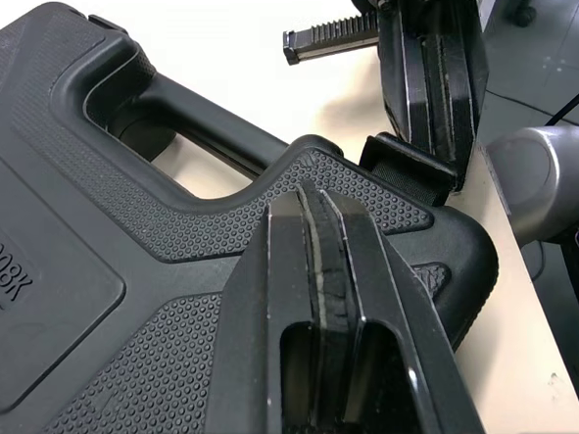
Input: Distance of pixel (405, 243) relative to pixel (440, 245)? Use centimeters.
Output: Somewhere around 0.9 centimetres.
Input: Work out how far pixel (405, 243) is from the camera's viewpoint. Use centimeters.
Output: 9.4 centimetres.
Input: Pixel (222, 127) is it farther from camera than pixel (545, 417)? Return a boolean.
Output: true
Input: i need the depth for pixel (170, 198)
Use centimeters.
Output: 11.3 centimetres or so.
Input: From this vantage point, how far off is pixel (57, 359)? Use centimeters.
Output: Somewhere near 9.2 centimetres.
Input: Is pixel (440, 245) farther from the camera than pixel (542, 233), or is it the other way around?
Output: Farther: pixel (542, 233)
